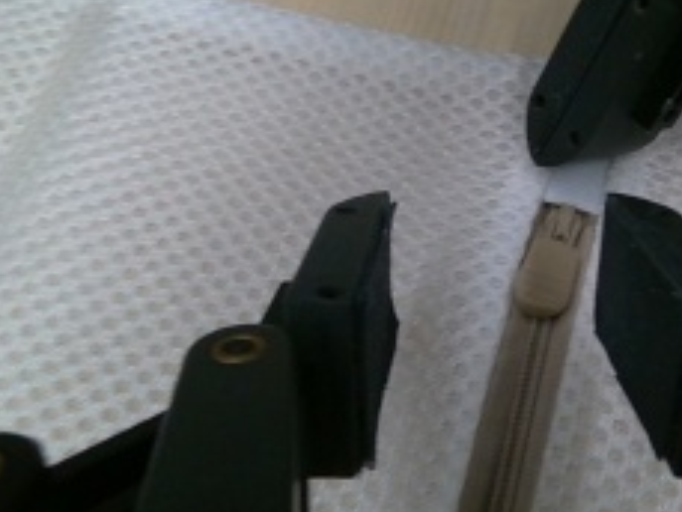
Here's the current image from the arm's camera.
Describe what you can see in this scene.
Black gripper parts reach in from the left and right over a white, honeycomb-textured mesh sheet. A tan zipper with its slider near the top end lies on the sheet, and another black gripper-like part is at the upper right, touching a pale strip at the zipper's end. A bit of light wood-like surface shows along the top edge.

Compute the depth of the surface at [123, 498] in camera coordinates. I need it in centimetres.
6.5 cm

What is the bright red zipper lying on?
The zipper is tan rather than red, and it lies on a white mesh sheet.

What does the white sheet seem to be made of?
Mesh fabric

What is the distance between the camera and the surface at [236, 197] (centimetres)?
13.9 cm

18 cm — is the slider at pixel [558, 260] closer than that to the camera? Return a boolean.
true

